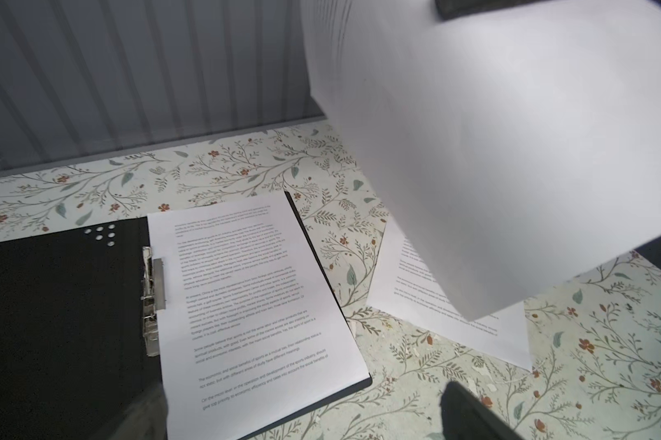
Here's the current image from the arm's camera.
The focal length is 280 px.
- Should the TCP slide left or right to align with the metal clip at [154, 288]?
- Left.
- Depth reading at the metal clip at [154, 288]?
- 330 millimetres.
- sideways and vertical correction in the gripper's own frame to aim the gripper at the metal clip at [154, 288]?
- Left 173 millimetres, down 108 millimetres.
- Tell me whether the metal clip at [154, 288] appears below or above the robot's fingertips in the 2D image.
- Above.
